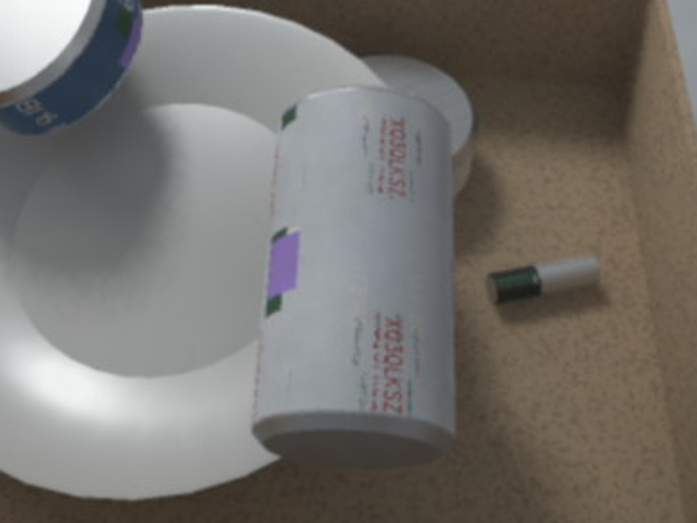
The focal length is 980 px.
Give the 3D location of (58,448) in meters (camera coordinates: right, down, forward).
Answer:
(-0.107, 0.068, 0.367)

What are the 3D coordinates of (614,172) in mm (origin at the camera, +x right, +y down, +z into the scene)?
(135, -46, 500)

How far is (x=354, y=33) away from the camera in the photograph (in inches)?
20.21

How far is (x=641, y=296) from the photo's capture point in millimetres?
458

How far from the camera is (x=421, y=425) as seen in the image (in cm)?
30.4

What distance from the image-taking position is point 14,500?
38.5cm

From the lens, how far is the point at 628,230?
479 millimetres

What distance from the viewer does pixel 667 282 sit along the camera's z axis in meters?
0.434

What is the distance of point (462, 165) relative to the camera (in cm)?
45.8

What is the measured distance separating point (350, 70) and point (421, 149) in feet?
0.361

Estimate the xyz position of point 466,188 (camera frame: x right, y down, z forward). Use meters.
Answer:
(0.059, -0.037, 0.488)

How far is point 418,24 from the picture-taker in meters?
0.505

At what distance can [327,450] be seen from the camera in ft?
1.076
